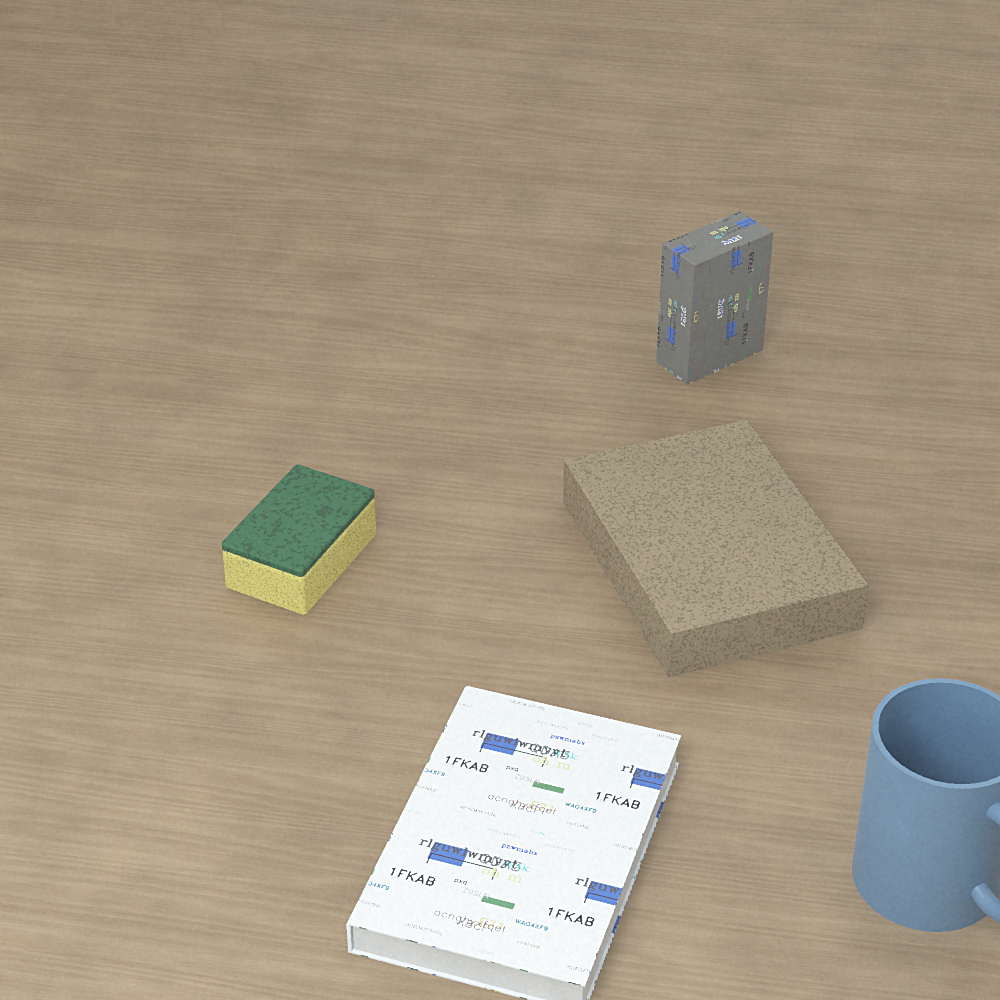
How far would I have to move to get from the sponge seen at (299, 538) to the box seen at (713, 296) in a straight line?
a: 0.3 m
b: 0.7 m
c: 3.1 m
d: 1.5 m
a
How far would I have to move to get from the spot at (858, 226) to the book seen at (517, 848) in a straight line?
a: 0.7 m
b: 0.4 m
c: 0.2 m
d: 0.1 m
a
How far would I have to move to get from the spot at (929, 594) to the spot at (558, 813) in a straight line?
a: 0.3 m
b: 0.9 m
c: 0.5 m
a
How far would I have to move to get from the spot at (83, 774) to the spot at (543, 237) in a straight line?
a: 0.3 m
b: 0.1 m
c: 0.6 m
c
